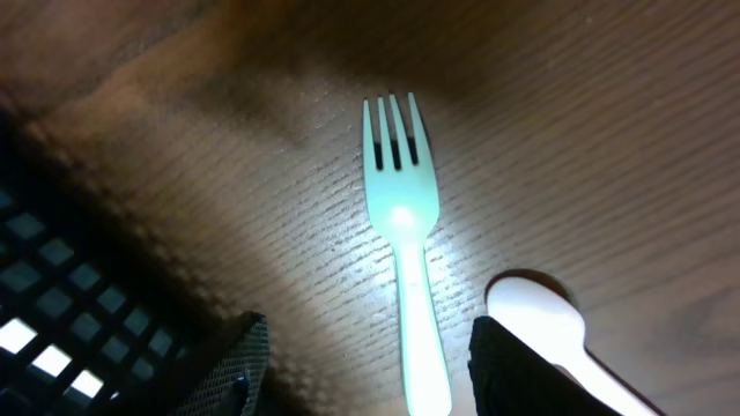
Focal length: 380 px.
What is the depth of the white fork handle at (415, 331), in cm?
16.9
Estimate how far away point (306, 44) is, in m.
0.122
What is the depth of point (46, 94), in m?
0.131
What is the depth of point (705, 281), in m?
0.157
